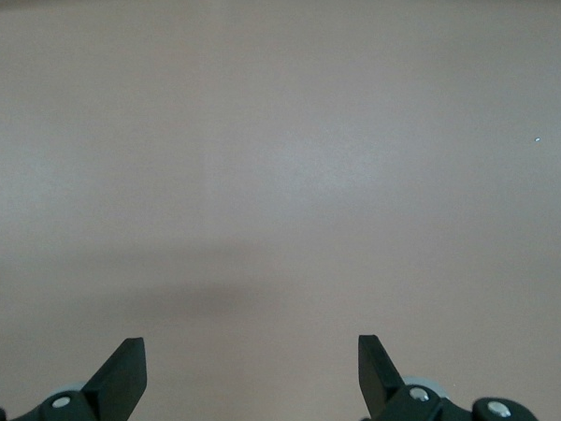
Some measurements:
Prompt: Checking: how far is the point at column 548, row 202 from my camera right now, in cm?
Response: approximately 64 centimeters

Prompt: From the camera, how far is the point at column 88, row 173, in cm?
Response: approximately 61 centimeters

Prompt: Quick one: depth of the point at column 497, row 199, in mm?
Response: approximately 637 millimeters

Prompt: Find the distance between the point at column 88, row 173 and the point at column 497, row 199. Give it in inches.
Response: approximately 28 inches

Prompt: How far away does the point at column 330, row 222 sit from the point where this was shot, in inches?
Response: approximately 25 inches

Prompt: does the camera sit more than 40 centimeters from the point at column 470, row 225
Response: yep

